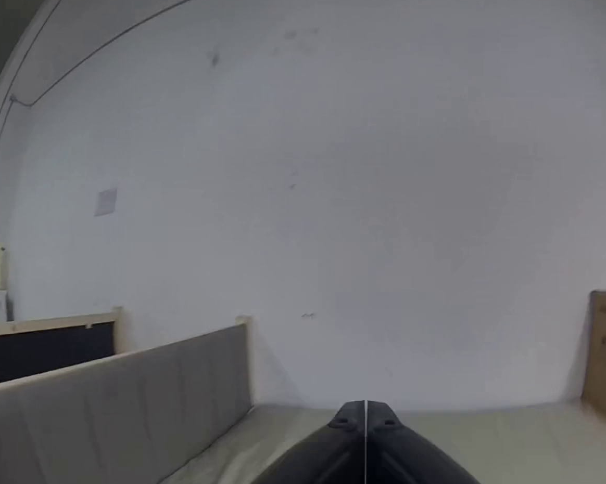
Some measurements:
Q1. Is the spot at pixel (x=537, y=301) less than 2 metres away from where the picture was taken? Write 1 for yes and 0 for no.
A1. 1

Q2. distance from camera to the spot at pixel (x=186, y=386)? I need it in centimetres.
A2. 76.4 centimetres

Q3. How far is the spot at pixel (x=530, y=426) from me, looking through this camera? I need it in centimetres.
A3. 67.3 centimetres

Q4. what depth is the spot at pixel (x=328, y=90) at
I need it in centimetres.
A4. 130.5 centimetres

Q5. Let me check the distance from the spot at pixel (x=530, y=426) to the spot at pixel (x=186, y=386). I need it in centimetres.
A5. 115.6 centimetres

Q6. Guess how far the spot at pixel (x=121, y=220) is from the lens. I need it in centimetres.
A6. 158.4 centimetres

